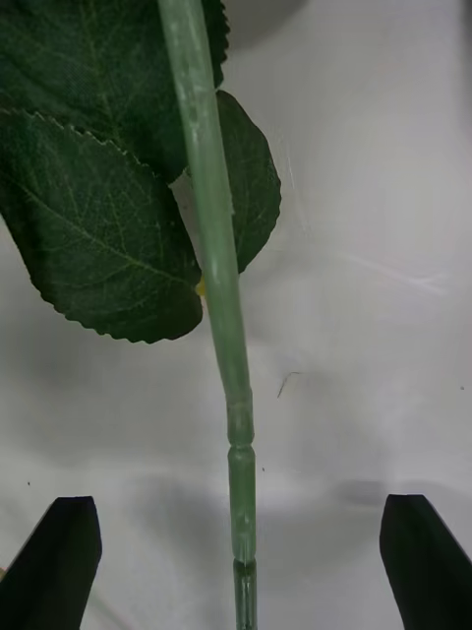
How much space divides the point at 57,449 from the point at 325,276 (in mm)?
93

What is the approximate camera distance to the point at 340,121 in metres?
0.081

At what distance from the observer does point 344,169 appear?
8.3cm

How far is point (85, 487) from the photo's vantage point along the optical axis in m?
0.120

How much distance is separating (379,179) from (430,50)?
0.025 meters

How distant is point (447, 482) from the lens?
10.1 cm

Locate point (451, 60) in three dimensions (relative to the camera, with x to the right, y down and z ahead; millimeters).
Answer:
(43, -50, 75)

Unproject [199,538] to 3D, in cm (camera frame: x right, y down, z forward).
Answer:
(-1.0, 7.0, 12.0)

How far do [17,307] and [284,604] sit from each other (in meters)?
0.120

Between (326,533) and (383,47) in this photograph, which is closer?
(383,47)

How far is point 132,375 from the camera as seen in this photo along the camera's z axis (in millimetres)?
104

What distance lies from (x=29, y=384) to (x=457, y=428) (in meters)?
0.115

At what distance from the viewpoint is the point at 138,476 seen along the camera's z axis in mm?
116

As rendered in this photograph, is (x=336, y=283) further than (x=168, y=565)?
No

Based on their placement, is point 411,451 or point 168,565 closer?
point 411,451

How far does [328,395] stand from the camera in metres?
0.099

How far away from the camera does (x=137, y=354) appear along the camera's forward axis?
105 millimetres
